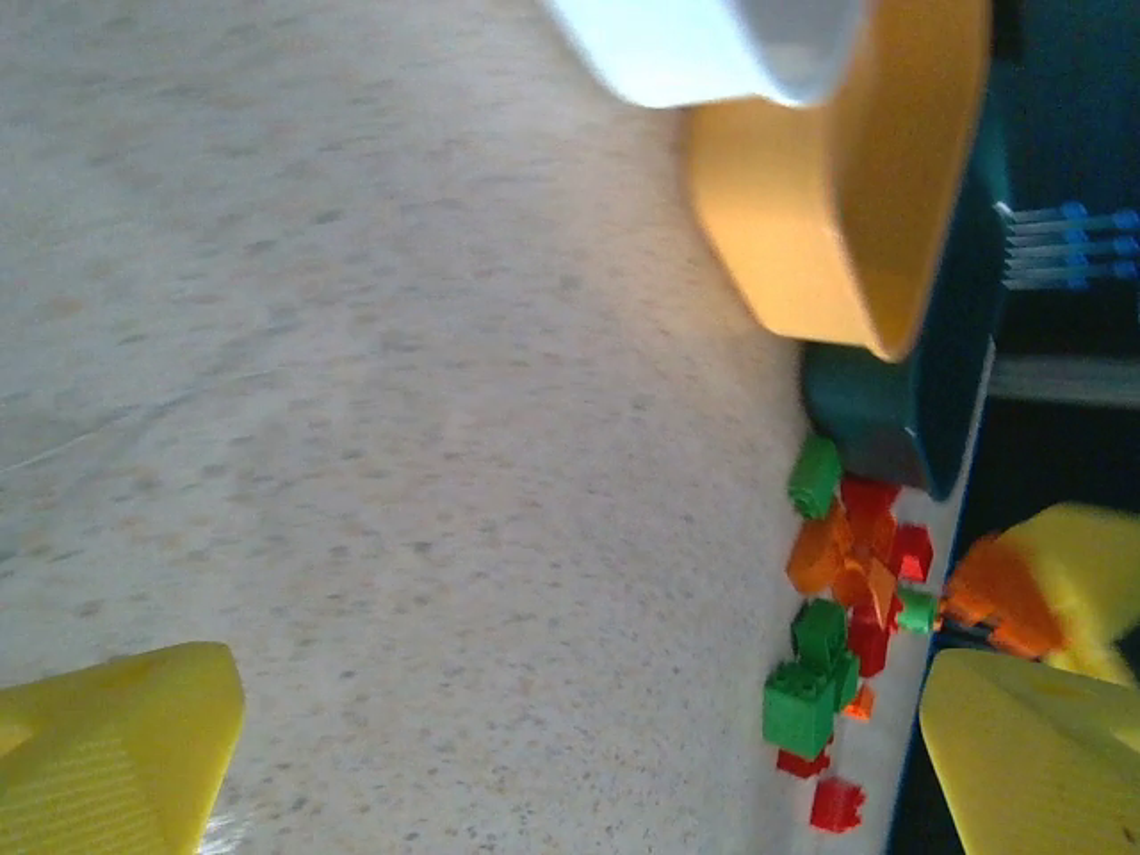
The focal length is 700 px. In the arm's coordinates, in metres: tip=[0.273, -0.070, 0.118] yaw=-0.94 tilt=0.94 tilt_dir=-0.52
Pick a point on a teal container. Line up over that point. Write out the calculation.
Teal container: at (873, 401)
Spot straight below the gripper: (218, 534)
Offset right in the picture: about 0.319 m
Offset up in the picture: about 0.010 m
Picture right, in the arm's axes = (cos(yaw), sin(yaw)) = (cos(-0.94), sin(-0.94)) = (0.590, -0.808)
Picture up, in the arm's axes = (-sin(yaw), cos(yaw)) = (0.808, 0.590)
Move = offset right * picture right + offset up * picture up = 0.319 * (0.590, -0.808) + 0.010 * (0.808, 0.590) = (0.196, -0.252) m
Goal = tip + move = (0.273, -0.070) + (0.196, -0.252) = (0.469, -0.322) m
Distance to move = sqrt(0.196^2 + (-0.252)^2) = 0.319 m
Lined up before the move (within 0.02 m)? 0.319 >= 0.02, so no
